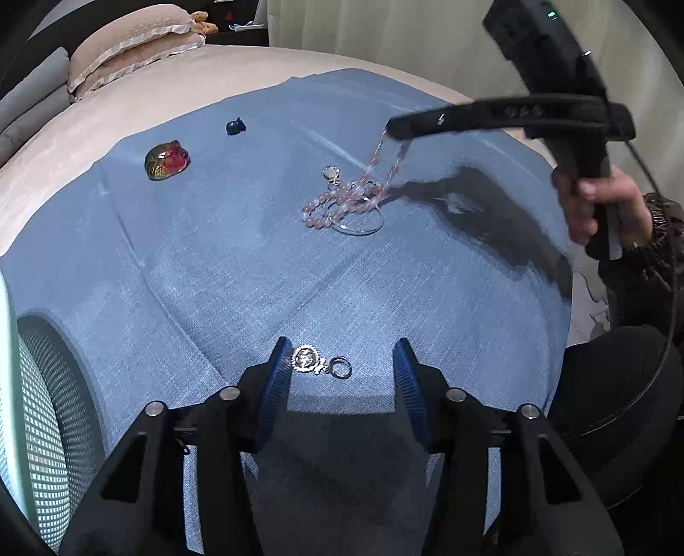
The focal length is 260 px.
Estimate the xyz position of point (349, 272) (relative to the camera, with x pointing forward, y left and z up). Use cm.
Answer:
(15.4, -0.5, 0.3)

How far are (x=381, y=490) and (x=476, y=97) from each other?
1.21 meters

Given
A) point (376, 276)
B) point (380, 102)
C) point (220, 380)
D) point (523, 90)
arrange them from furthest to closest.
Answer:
point (523, 90), point (380, 102), point (376, 276), point (220, 380)

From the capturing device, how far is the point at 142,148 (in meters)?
0.20

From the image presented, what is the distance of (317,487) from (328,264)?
0.396ft

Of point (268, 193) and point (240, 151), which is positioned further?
point (240, 151)

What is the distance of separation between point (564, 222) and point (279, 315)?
0.35 meters

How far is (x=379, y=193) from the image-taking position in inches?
7.90

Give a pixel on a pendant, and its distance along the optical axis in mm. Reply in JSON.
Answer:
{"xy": [306, 360], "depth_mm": 122}

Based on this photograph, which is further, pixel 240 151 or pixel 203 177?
pixel 240 151

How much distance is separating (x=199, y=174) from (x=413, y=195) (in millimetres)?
182

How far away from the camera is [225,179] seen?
188 millimetres

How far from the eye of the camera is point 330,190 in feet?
0.64

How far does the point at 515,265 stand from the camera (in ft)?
0.59

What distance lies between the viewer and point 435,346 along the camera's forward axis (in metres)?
0.14

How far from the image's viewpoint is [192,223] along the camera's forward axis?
0.16 m

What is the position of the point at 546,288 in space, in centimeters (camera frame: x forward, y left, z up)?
(17.4, -17.5, -0.9)

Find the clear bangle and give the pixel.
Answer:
[359, 223]

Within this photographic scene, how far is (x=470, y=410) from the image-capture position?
0.07 meters
